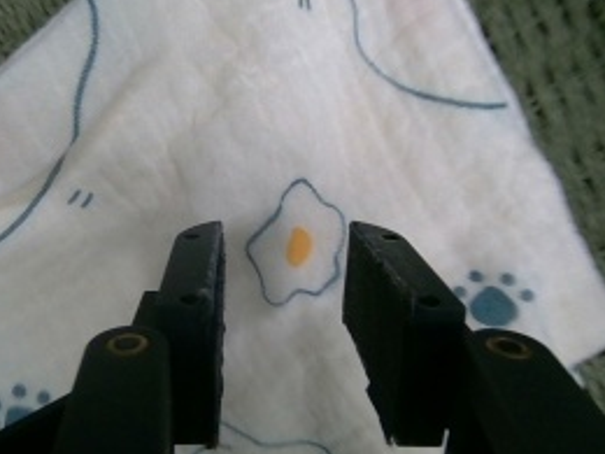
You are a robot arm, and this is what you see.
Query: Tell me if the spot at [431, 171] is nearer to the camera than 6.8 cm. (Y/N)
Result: N
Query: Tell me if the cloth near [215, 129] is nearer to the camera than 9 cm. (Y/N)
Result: N
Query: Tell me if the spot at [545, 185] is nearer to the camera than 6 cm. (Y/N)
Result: N
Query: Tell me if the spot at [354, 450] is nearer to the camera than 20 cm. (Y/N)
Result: Y
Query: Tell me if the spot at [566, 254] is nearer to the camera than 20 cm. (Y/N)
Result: Y
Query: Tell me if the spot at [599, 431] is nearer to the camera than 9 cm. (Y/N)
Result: Y
